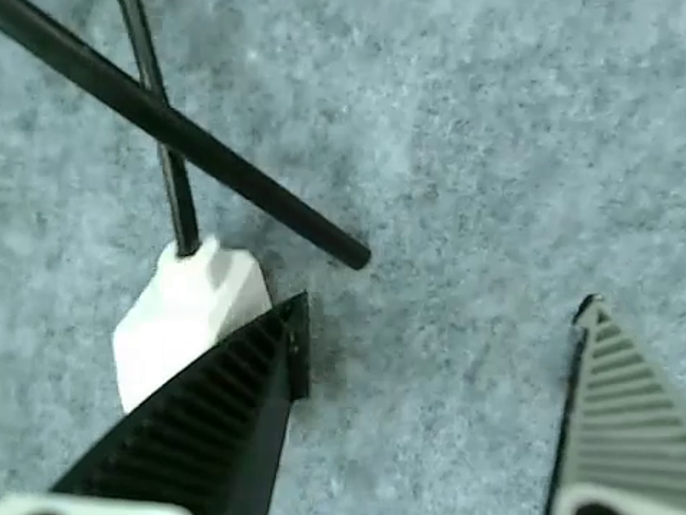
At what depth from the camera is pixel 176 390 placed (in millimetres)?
99

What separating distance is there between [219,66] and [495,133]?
2.19 inches

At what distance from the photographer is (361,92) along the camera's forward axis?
12.0cm

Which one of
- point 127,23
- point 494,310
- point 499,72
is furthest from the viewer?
point 494,310

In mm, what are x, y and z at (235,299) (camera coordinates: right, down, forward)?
(-20, 8, 123)

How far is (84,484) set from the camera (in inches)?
3.19

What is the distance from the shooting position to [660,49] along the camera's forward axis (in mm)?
127

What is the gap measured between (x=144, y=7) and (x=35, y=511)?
0.249 feet

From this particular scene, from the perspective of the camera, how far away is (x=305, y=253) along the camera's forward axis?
13.5cm

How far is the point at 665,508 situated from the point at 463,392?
0.088 metres

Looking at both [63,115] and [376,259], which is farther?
[376,259]

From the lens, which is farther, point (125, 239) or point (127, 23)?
point (125, 239)

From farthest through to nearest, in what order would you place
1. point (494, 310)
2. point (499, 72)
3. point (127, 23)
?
point (494, 310) > point (499, 72) > point (127, 23)

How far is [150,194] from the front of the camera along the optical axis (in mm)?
122

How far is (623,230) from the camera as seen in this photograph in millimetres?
148

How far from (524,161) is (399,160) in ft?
0.089

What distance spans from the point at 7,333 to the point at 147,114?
0.212 feet

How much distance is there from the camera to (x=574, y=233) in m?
0.146

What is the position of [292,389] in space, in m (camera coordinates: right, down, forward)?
(-0.009, 0.024, 0.122)

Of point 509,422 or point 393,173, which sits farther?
point 509,422

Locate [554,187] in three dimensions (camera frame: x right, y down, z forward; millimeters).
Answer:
(45, -15, 139)

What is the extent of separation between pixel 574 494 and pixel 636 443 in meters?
0.016

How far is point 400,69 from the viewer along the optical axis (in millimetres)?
119
